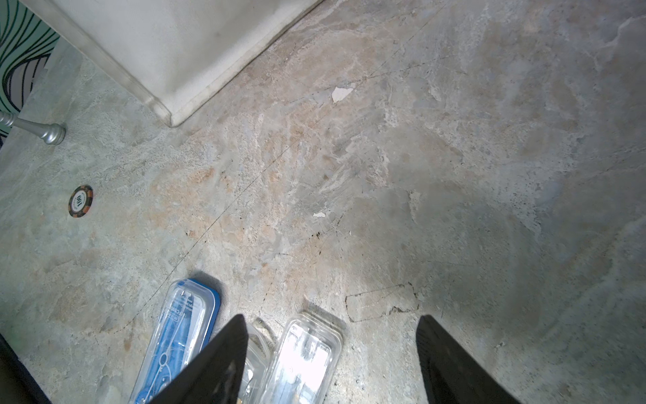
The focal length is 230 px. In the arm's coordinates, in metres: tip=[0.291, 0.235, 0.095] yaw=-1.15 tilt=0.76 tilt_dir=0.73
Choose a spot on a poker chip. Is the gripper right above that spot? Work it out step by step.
Poker chip: at (81, 197)
Spot straight below the gripper: (361, 298)
Error right in the image ≈ -0.361 m
Error up in the image ≈ 0.098 m
Image right, in the arm's axes = (cos(yaw), sin(yaw)) = (cos(-1.15), sin(-1.15)) = (0.408, -0.913)
Image up, in the arm's axes = (-sin(yaw), cos(yaw)) = (0.913, 0.408)
Move = error right × image right + error up × image up = -0.361 × (0.408, -0.913) + 0.098 × (0.913, 0.408) = (-0.058, 0.370) m
Goal = tip + move = (0.291, 0.235) + (-0.058, 0.370) = (0.233, 0.605) m
Distance to move = √((-0.058)² + 0.370²) = 0.375 m
Lined up (within 0.02 m)? 0.375 ≥ 0.02, so no
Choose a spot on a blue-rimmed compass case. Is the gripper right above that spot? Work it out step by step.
Blue-rimmed compass case: at (180, 337)
Spot straight below the gripper: (361, 298)
Error right in the image ≈ -0.156 m
Error up in the image ≈ -0.036 m
Image right, in the arm's axes = (cos(yaw), sin(yaw)) = (cos(-1.15), sin(-1.15)) = (0.408, -0.913)
Image up, in the arm's axes = (-sin(yaw), cos(yaw)) = (0.913, 0.408)
Move = error right × image right + error up × image up = -0.156 × (0.408, -0.913) + (-0.036) × (0.913, 0.408) = (-0.097, 0.128) m
Goal = tip + move = (0.291, 0.235) + (-0.097, 0.128) = (0.194, 0.363) m
Distance to move = √((-0.097)² + 0.128²) = 0.161 m
Lined up (within 0.02 m)? 0.161 ≥ 0.02, so no
